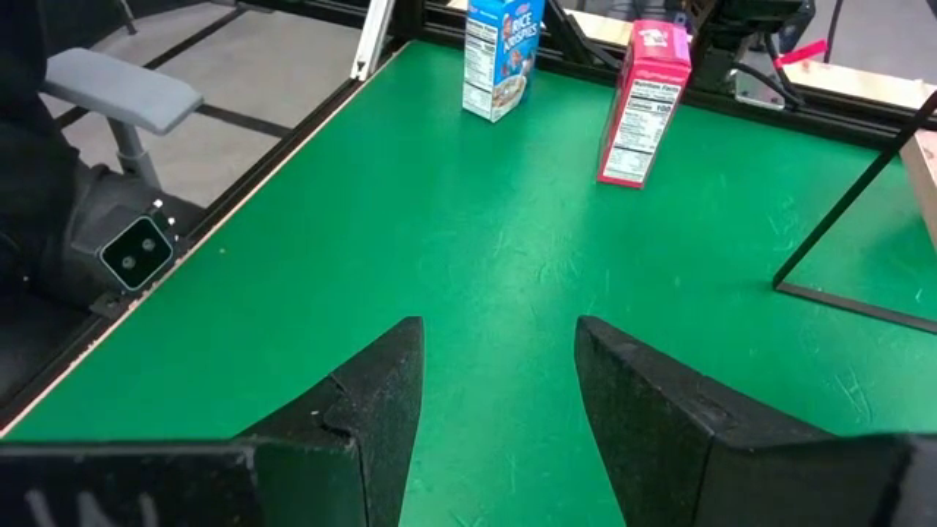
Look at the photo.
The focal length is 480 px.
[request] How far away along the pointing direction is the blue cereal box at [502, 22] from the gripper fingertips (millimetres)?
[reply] 369 mm
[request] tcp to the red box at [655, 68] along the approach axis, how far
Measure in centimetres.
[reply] 28.6 cm
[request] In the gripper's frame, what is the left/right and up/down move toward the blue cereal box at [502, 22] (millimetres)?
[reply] 22 mm to the right and 106 mm up
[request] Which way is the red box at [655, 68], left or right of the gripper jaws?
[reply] right
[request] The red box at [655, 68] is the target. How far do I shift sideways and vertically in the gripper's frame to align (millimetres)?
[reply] 131 mm to the right and 67 mm up
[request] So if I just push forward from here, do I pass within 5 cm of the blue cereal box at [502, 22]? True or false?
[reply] false
